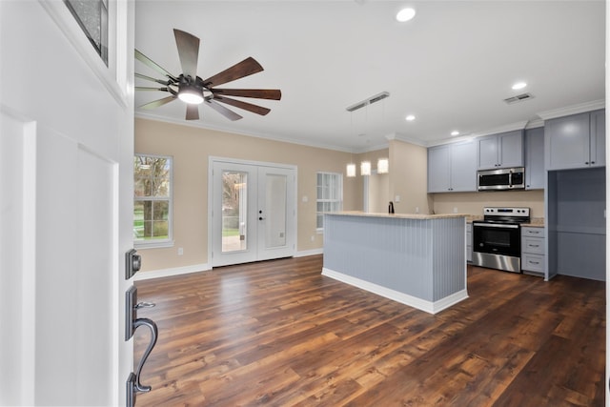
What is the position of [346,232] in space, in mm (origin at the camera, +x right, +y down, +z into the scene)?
(630, 435, 4133)

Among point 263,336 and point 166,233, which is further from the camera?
point 166,233

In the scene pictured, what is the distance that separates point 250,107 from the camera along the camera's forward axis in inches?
109

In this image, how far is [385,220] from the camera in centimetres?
350

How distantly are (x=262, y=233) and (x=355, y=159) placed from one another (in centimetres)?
315

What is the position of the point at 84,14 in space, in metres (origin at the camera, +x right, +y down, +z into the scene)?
(-0.40, -0.34, 0.49)

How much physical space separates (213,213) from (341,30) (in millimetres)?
3630

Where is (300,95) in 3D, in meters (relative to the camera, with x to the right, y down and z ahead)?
(-0.06, -1.43, 3.62)

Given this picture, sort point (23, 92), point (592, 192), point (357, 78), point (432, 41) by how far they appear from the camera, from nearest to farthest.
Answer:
point (23, 92), point (432, 41), point (357, 78), point (592, 192)

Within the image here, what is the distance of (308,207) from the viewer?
6141 mm

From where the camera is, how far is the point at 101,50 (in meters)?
0.56

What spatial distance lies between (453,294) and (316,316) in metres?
1.71

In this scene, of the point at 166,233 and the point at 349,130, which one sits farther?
the point at 349,130

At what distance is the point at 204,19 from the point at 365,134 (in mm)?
3995

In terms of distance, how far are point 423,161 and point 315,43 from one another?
4.52 metres

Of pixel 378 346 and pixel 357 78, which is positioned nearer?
pixel 378 346

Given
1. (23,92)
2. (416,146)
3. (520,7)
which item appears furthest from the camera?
(416,146)

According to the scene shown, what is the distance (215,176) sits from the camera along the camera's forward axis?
4.89 metres

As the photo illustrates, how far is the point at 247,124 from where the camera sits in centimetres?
484

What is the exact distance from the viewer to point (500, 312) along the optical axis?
302 cm

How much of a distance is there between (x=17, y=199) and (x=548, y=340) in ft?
11.4

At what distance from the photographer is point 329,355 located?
219 centimetres

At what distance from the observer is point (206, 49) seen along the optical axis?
256 centimetres
